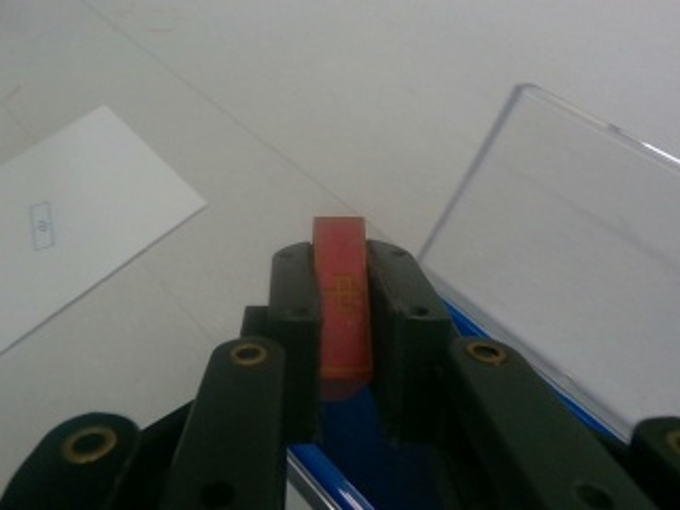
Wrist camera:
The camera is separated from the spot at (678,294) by 8.3 in.
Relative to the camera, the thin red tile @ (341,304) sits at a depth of 3.7 in.
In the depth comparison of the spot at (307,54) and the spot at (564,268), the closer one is the spot at (564,268).
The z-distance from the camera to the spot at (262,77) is 11.0 in.
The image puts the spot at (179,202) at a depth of 9.0 in.
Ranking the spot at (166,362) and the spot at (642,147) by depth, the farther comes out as the spot at (642,147).
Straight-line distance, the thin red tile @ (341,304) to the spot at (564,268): 6.2 in.
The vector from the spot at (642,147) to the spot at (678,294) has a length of 3.4 in.
